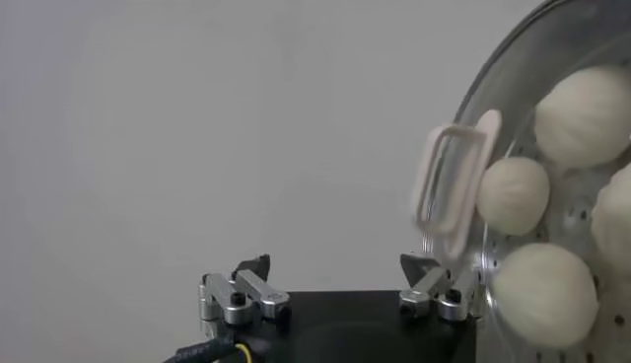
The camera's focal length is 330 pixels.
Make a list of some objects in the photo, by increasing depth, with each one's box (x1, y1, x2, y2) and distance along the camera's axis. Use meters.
- white steamed bun: [534, 65, 631, 168]; 0.228 m
- white steamed bun: [492, 244, 598, 348]; 0.232 m
- white steamed bun: [477, 157, 550, 236]; 0.299 m

